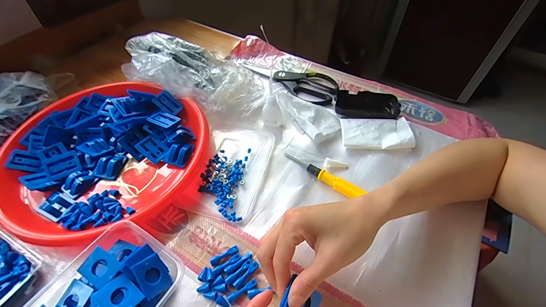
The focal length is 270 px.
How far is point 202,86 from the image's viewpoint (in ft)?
1.55

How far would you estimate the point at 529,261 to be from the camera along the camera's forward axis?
1.11m

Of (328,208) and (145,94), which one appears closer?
(328,208)

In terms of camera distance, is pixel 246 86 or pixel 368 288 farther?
pixel 246 86

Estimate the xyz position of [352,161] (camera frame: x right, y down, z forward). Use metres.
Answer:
(0.128, 0.012, 0.429)

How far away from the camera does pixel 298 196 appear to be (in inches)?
15.27

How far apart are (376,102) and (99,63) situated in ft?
2.02

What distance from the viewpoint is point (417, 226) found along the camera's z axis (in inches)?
14.18

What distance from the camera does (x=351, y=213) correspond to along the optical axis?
26.2cm

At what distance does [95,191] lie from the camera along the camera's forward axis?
391 millimetres

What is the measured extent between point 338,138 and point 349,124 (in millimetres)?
32

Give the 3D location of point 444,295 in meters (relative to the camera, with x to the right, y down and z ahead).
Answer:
(0.196, 0.163, 0.306)

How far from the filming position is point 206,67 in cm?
50.4

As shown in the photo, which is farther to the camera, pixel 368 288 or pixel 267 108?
pixel 267 108

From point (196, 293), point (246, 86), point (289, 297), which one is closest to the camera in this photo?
point (289, 297)

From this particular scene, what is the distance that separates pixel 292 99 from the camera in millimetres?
489

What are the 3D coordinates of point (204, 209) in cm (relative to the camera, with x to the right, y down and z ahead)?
(-9.6, 7.8, 37.6)

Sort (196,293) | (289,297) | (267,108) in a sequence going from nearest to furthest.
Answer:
(289,297), (196,293), (267,108)

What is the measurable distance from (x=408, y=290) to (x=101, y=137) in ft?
1.61

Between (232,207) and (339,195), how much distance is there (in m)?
0.15

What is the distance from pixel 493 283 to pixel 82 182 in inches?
61.46

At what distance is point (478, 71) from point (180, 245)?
255.3cm

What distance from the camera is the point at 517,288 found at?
1.13 metres
